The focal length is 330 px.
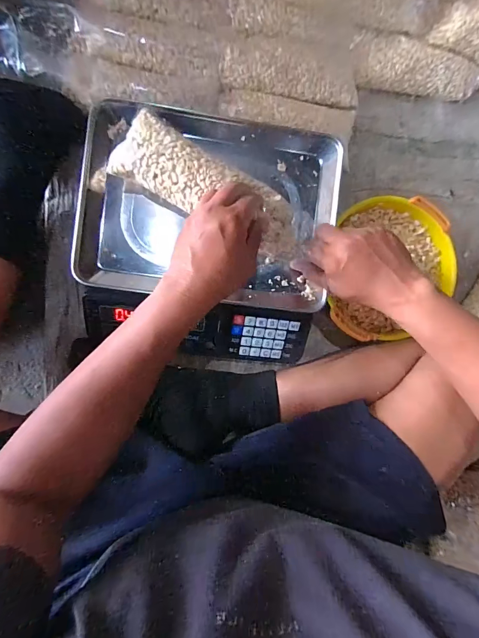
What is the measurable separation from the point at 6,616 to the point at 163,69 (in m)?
0.627

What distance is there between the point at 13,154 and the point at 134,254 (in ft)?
0.764

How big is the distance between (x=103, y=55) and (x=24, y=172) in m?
0.203

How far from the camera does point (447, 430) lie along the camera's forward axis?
16.49 inches

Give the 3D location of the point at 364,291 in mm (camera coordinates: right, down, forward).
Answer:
(143, -31, 380)

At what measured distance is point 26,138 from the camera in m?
0.475

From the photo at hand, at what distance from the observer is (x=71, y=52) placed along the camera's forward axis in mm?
488

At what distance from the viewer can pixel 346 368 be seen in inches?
19.11

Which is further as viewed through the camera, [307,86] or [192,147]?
[307,86]

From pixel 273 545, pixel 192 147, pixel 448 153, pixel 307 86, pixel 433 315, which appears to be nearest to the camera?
pixel 273 545

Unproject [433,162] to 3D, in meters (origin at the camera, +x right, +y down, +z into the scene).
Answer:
(0.347, -0.279, 0.596)

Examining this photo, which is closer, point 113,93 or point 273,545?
point 273,545

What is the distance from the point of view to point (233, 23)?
1.669 feet

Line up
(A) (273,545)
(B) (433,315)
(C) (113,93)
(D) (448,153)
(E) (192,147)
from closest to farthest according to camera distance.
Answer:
(A) (273,545)
(B) (433,315)
(E) (192,147)
(C) (113,93)
(D) (448,153)

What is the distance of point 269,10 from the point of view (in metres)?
0.505

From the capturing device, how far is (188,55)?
1.604ft

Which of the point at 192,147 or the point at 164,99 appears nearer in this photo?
the point at 192,147

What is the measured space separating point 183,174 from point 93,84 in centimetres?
23.3

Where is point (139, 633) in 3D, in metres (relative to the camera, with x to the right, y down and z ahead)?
(-0.059, 0.188, 0.199)

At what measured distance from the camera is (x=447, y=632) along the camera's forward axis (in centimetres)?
19.6

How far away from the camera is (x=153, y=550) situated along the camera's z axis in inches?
11.22

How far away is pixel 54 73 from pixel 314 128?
0.388 meters

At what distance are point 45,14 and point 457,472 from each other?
0.852 metres
